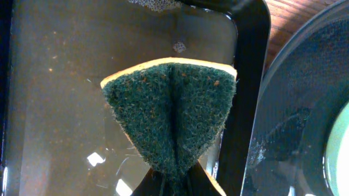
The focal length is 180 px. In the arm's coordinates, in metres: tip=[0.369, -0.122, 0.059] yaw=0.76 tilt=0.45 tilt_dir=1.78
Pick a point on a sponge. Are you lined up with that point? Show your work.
Sponge: at (171, 115)
Where the gripper would land: (174, 161)
Offset right in the image: about -0.006 m
Offset up in the image: about 0.029 m
Image right, in the arm's axes = (cos(yaw), sin(yaw)) = (cos(0.76), sin(0.76)) = (0.725, 0.689)
Image up, in the arm's axes = (-sin(yaw), cos(yaw)) = (-0.689, 0.725)
Move = offset right * image right + offset up * image up = -0.006 * (0.725, 0.689) + 0.029 * (-0.689, 0.725) = (-0.024, 0.017) m
New position = tip + move = (0.369, -0.122) + (-0.024, 0.017) = (0.345, -0.105) m
Length of the move = sqrt((-0.024)^2 + 0.017^2) = 0.029 m
Lined up (within 0.02 m)? 0.029 >= 0.02, so no
